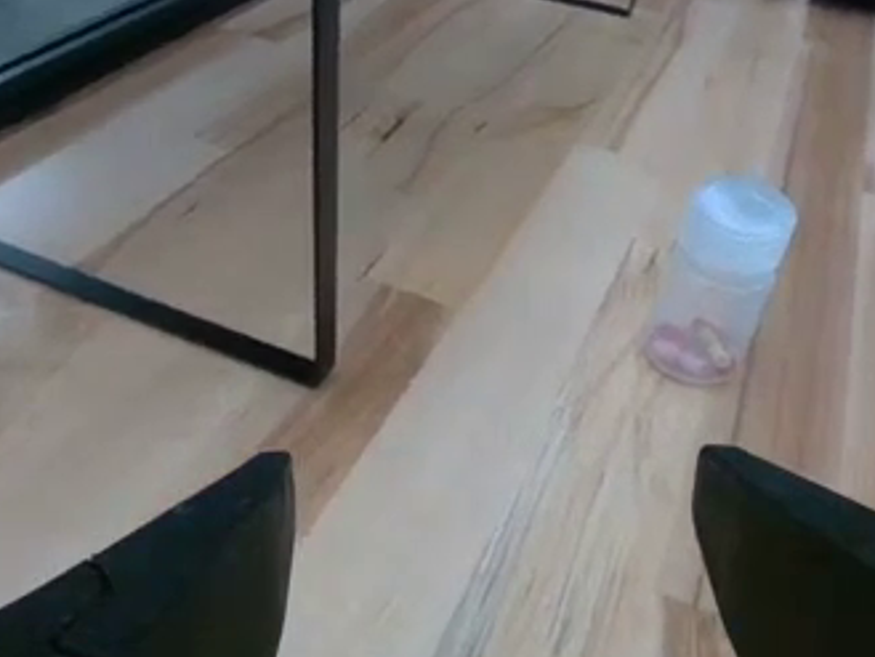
Please state the horizontal and vertical adjustment that aligns the gripper's axis with the small translucent bottle at pixel (740,219). Give it in cm. Answer in a sentence. Relative to where the gripper currently aims, the small translucent bottle at pixel (740,219) lies 8.7 cm to the right and 0.1 cm up.
how much further forward from the gripper tips to the small translucent bottle at pixel (740,219)
Give it in cm. Answer in a sentence. The fingertips would come level with the small translucent bottle at pixel (740,219) after a forward move of 15.9 cm.
